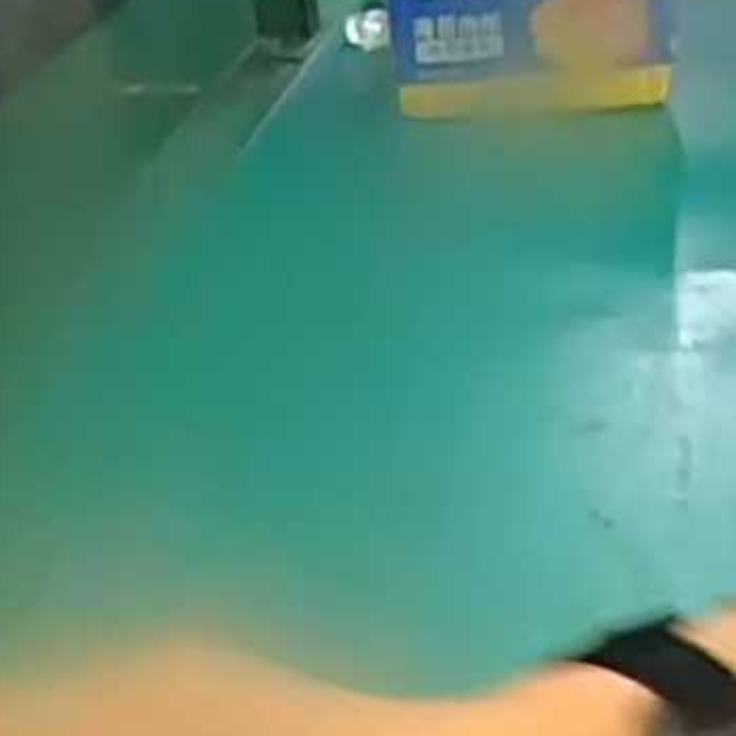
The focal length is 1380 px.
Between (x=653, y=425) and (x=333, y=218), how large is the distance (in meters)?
0.301

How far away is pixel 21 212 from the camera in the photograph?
0.975 m

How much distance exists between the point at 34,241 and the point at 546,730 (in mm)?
773

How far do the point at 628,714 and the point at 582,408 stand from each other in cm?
29.1

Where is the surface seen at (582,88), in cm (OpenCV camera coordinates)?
(13.0, -16.8, 82.9)

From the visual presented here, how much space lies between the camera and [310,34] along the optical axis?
99.6 cm

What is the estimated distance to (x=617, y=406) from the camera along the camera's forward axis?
54.6 centimetres

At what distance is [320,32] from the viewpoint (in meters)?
0.991

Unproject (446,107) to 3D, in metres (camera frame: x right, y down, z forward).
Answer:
(0.048, -0.156, 0.833)

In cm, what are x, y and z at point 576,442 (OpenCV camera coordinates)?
(8.1, 2.9, 53.4)

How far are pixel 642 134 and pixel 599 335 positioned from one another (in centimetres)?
28.0

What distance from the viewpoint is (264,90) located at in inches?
37.74

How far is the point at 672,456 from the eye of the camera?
1.706 feet

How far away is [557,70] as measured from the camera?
0.815m

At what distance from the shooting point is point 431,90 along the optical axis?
827mm

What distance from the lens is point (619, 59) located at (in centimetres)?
81.7
